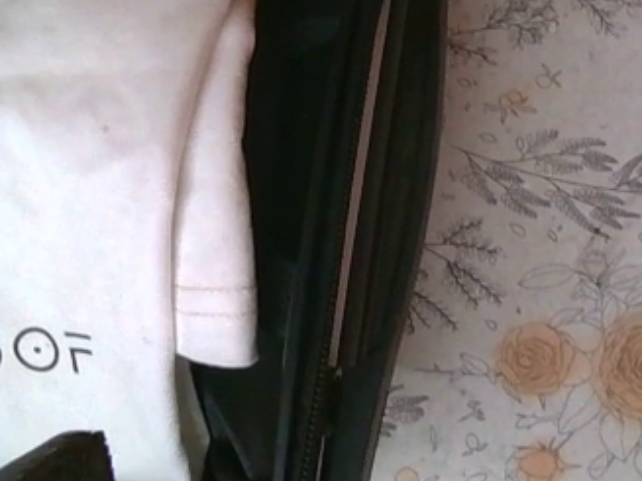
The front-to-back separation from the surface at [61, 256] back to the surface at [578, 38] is 6 centimetres.
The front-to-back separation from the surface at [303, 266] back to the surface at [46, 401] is 5 centimetres.
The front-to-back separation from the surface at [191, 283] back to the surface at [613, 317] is 6 centimetres.
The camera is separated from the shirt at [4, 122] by 22 centimetres.
